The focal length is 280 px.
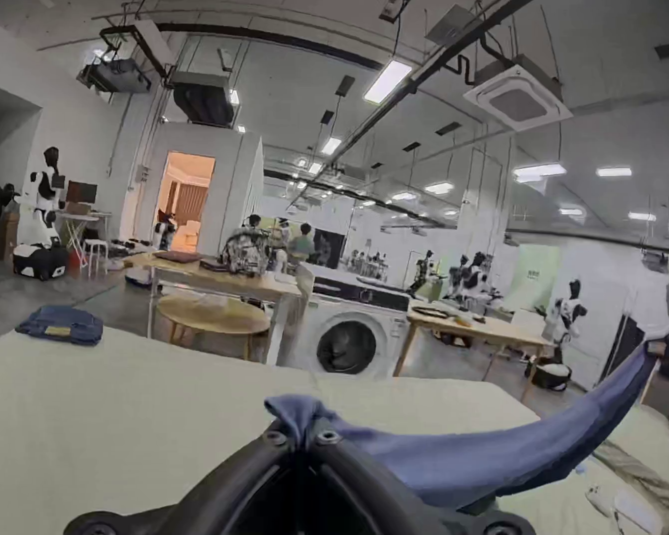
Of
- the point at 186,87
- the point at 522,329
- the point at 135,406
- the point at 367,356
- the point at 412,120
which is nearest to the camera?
the point at 135,406

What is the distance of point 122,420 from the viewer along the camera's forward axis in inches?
16.37

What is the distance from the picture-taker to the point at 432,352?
3856 millimetres

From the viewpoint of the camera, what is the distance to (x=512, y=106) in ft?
9.199

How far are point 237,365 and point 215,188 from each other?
226.78 inches

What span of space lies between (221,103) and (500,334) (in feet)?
18.394

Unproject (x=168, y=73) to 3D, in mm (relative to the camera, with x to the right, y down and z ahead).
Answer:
(-3100, -4007, 4196)

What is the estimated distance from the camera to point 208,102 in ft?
14.714

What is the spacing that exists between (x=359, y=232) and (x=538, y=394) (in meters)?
6.654

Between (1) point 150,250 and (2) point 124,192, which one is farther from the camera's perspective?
(2) point 124,192

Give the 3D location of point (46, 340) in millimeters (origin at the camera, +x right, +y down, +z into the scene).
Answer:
(-816, 191, 505)

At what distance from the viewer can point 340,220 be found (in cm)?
890.6

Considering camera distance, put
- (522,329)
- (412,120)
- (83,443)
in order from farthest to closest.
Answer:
(412,120) → (522,329) → (83,443)

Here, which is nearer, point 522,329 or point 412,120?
point 522,329

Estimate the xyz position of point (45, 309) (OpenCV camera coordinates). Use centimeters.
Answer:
(-95.9, 11.8, 60.8)

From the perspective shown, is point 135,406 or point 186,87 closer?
point 135,406

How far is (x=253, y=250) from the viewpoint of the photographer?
1567mm

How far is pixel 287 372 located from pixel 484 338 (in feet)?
4.972

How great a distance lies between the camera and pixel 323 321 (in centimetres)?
149.2

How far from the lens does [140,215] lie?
17.231ft

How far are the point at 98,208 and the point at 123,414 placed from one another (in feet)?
19.609

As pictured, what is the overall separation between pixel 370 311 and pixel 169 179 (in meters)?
6.201

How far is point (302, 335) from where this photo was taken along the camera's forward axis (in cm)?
148.1
